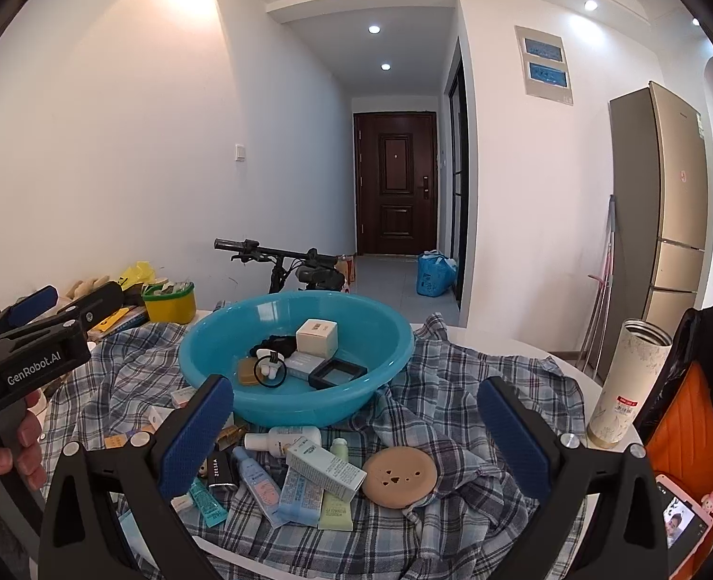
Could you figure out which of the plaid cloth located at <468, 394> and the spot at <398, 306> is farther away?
spot at <398, 306>
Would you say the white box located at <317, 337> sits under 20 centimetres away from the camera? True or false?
False
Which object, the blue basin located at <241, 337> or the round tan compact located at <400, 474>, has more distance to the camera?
blue basin
